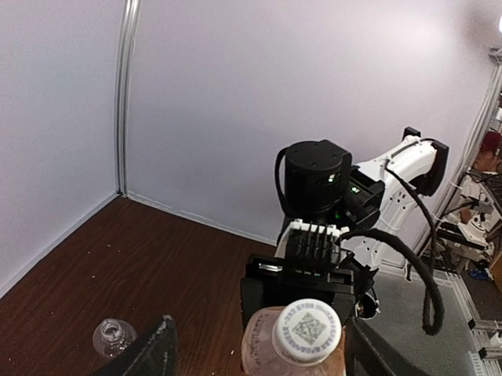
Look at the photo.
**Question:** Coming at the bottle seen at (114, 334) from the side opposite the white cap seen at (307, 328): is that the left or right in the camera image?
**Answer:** left

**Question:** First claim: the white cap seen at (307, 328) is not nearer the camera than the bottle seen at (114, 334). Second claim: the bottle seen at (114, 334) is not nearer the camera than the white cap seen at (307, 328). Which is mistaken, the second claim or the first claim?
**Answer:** the first claim

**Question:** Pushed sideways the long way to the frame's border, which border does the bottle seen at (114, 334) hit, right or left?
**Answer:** right

